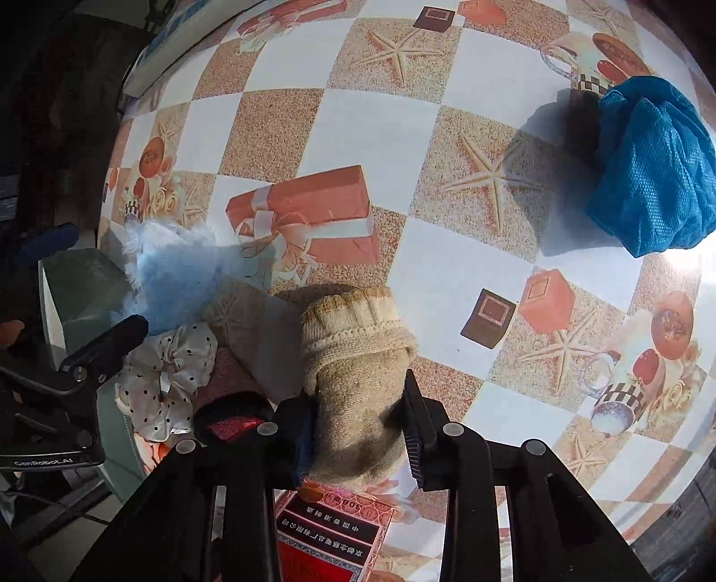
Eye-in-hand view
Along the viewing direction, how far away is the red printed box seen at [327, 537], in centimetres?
13.1 centimetres

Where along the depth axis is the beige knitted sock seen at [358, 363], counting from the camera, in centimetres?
9.1 centimetres

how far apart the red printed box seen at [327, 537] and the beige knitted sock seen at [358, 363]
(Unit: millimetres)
139 millimetres

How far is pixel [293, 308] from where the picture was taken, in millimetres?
154 millimetres

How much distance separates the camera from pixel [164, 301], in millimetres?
147 millimetres

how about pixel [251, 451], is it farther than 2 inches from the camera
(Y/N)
Y

